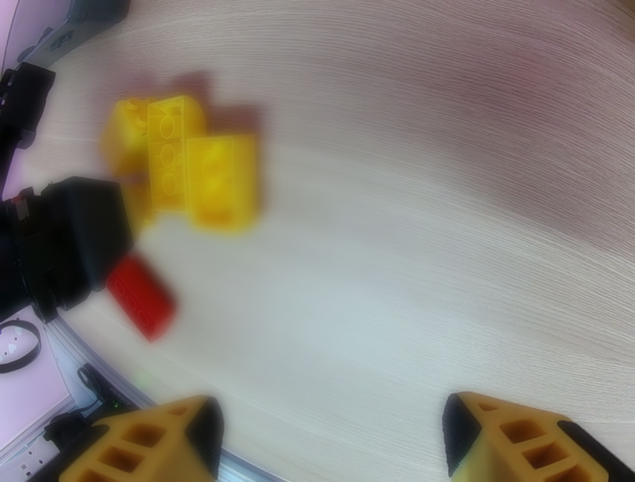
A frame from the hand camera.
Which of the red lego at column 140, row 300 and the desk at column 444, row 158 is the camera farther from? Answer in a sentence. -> Of the pair the red lego at column 140, row 300 and the desk at column 444, row 158, the one farther out is the red lego.
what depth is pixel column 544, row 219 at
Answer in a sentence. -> Along the camera's viewing axis, pixel column 544, row 219 is 4.9 in out.
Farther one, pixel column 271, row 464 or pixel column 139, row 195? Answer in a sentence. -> Comparing pixel column 139, row 195 and pixel column 271, row 464, the more distant object is pixel column 271, row 464.
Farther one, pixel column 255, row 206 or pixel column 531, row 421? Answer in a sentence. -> Between pixel column 255, row 206 and pixel column 531, row 421, the greater distance from the camera belongs to pixel column 255, row 206.
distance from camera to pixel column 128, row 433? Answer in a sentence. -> The estimated depth of pixel column 128, row 433 from the camera is 2.4 in.
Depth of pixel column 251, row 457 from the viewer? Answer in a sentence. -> In this image, the depth of pixel column 251, row 457 is roughly 10.7 in.
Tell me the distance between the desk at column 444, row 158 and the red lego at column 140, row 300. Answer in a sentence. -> The straight-line distance between the desk at column 444, row 158 and the red lego at column 140, row 300 is 8.6 in.
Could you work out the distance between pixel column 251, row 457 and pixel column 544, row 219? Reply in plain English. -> Straight-line distance, pixel column 251, row 457 to pixel column 544, row 219: 12.3 in.
